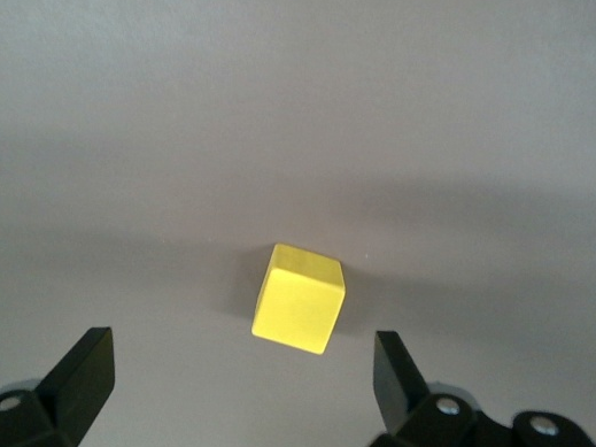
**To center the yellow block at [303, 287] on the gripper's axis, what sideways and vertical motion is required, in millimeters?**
right 28 mm, then down 22 mm

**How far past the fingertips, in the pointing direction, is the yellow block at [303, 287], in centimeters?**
approximately 11.5 cm

